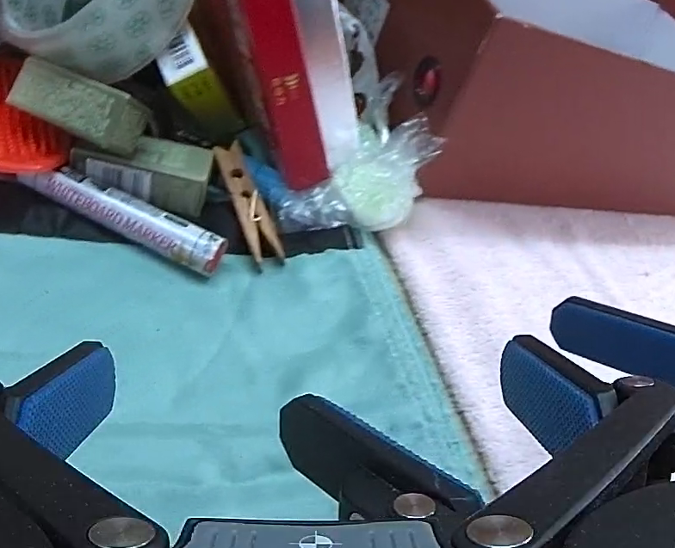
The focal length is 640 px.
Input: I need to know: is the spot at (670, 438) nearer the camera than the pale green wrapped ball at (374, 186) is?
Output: Yes
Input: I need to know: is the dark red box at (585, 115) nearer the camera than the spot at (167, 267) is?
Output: No
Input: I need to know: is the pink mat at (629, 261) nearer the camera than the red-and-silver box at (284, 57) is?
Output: No
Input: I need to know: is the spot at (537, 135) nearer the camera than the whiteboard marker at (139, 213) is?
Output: No
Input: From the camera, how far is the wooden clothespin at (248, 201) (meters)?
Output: Around 0.262 meters
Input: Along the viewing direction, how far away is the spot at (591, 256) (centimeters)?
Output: Around 32.7 centimeters
